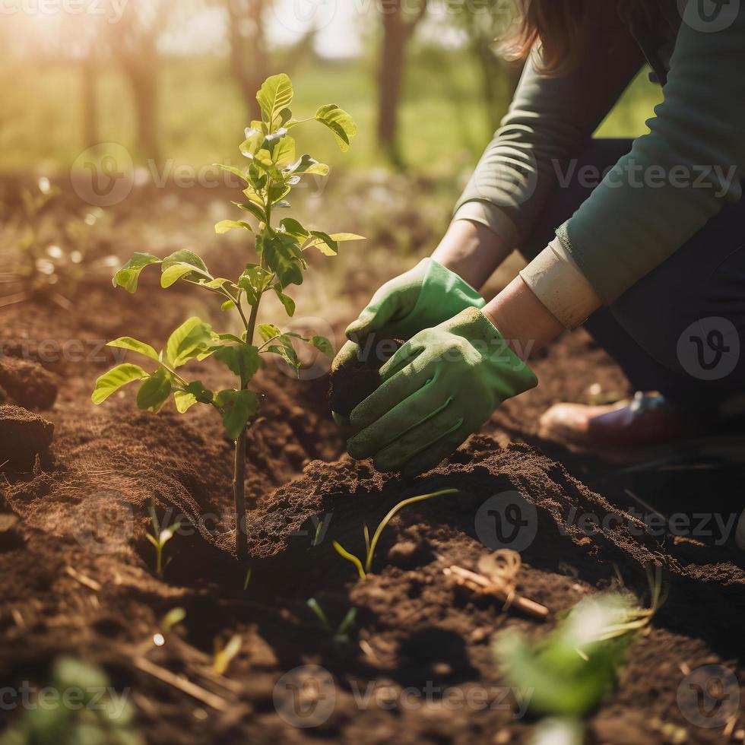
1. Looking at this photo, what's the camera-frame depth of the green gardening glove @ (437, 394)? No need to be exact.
980 mm
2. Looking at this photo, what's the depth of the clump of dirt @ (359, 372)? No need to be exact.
1046 mm
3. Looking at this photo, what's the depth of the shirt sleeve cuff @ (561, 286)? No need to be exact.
1026 mm
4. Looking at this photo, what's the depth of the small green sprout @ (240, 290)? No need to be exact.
904 mm
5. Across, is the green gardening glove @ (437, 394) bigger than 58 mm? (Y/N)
Y
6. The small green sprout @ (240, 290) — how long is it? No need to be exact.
395 mm
